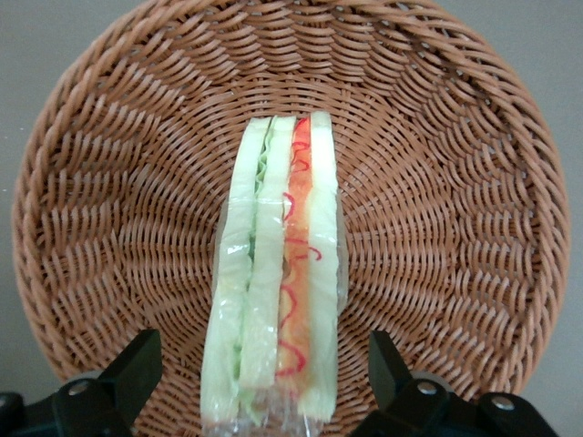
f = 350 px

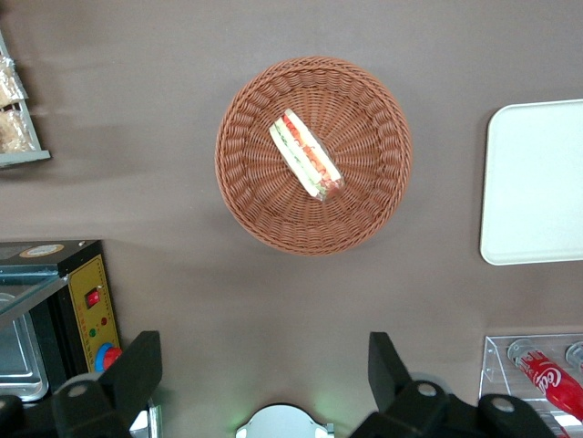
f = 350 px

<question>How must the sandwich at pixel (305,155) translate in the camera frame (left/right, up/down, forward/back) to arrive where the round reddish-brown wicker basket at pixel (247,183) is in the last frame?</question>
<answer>9.2 cm to the left; 2.7 cm down; 9.4 cm forward</answer>
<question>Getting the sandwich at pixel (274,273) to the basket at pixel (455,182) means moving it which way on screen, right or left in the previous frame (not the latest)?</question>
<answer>right</answer>
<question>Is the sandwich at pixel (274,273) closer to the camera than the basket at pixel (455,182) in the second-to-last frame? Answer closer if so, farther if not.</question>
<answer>closer</answer>
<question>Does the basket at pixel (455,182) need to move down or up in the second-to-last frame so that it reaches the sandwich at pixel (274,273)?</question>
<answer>down</answer>
